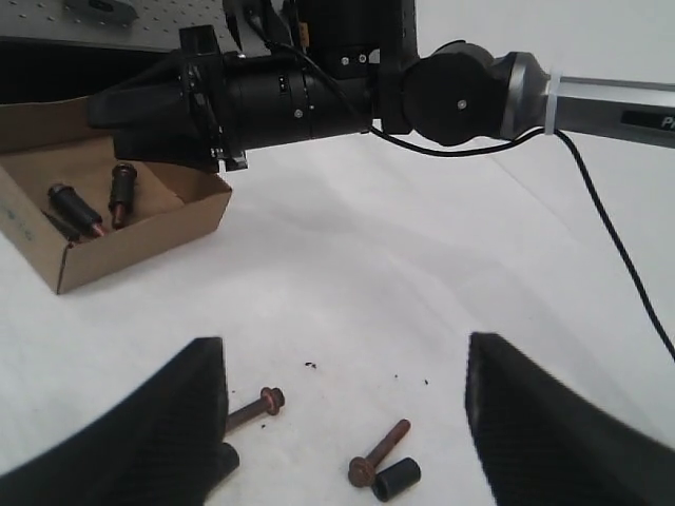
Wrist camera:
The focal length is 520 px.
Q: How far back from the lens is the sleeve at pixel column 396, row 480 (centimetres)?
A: The camera is 35.5 centimetres from the sleeve at pixel column 396, row 480.
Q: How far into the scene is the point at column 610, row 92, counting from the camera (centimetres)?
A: I'd say 32.0 centimetres.
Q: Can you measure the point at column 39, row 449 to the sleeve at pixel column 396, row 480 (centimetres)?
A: About 22.0 centimetres, straight-line.
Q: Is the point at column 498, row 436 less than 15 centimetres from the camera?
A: Yes.
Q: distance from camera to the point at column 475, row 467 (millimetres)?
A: Roughly 410 millimetres from the viewpoint.
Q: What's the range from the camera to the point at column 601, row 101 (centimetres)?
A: It's 32.0 centimetres away.
